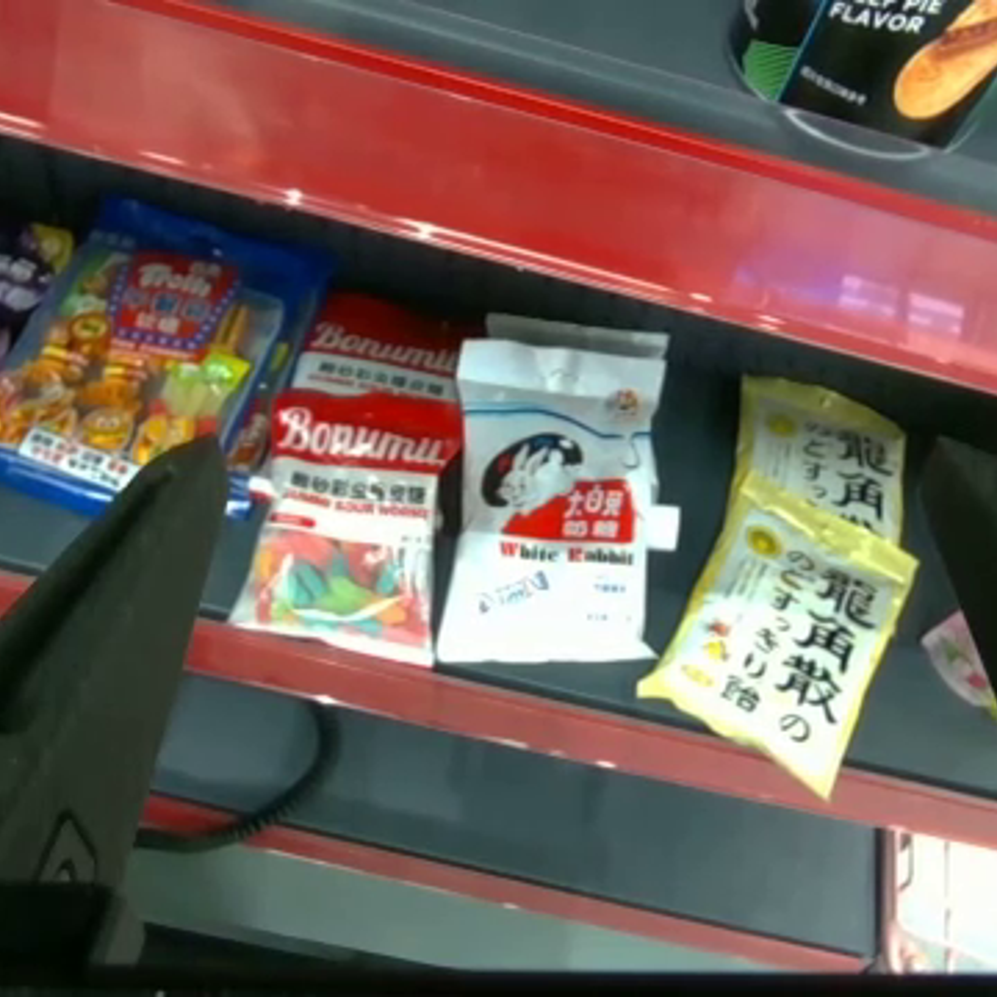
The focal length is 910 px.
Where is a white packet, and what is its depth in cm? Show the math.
Position in the image: (555, 402)
Opposite edges: (543, 659), (558, 350)
Size in pixels = sqrt((558 - 543)^2 + (659 - 350)^2) = 309 px
Real size: about 21.4 cm
Depth = focal length * real size / size in pixels = 910 * 21.4 / 309 = 63.0 cm
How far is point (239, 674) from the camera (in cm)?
58.7
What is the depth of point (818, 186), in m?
0.219
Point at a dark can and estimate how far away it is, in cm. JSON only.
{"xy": [882, 65], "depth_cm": 20.0}
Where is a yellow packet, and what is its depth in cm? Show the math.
Position in the image: (776, 649)
Opposite edges: (697, 588), (870, 675)
Size in pixels = sqrt((870 - 697)^2 + (675 - 588)^2) = 194 px
Real size: about 12.7 cm
Depth = focal length * real size / size in pixels = 910 * 12.7 / 194 = 59.6 cm
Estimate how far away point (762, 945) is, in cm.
90.2
